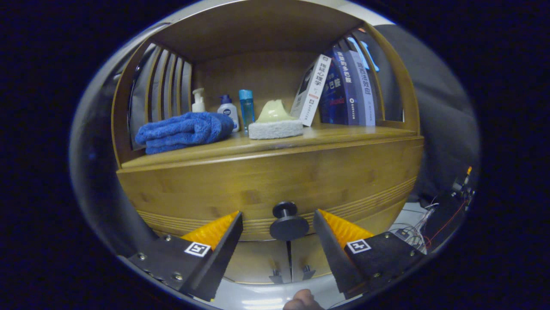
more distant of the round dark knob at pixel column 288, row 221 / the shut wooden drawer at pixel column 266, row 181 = shut wooden drawer
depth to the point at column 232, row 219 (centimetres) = 13
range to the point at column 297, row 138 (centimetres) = 16
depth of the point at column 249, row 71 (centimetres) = 41
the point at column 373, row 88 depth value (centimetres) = 25
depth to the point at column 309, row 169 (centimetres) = 15
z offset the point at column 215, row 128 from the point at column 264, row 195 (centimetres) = 5
